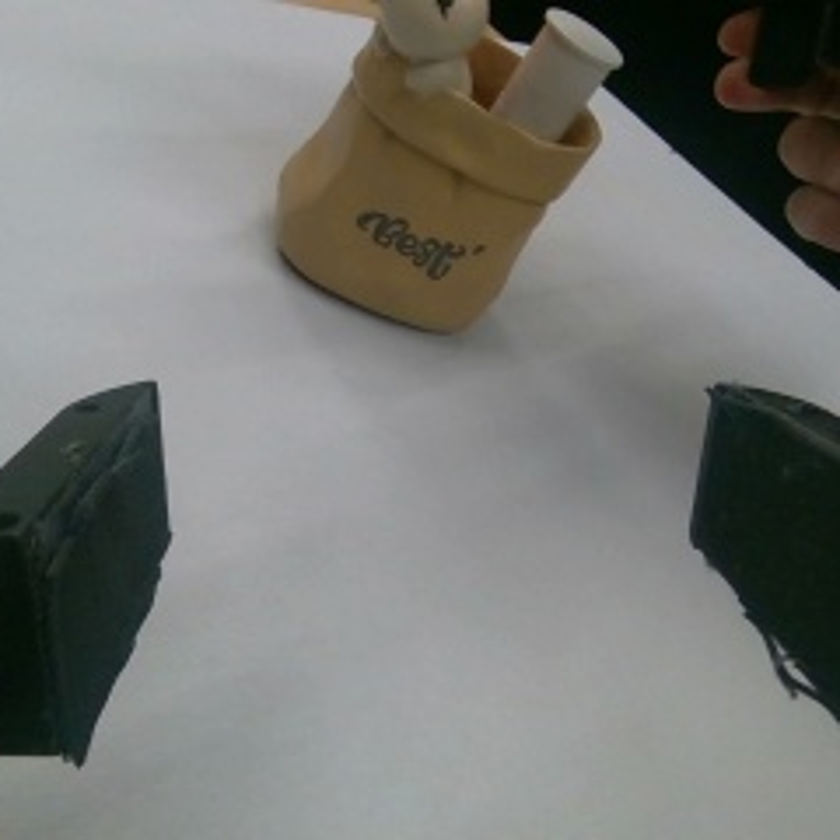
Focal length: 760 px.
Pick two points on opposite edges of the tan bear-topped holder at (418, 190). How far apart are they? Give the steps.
True span ≈ 10.1 cm
Edge pixels: (344, 299), (509, 52)
Apparent span = √((509 - 344)² + (299 - 52)²) = 297 px
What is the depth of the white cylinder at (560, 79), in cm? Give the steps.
True span ≈ 2.2 cm
Edge pixels: (527, 60), (591, 97)
Apparent span = √((591 - 527)² + (97 - 60)²) = 74 px
Depth = focal length × true span / apparent span = 760 × 2.2 / 74 = 22.6 cm
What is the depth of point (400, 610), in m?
0.184
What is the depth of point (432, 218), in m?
0.226
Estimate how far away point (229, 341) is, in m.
0.223
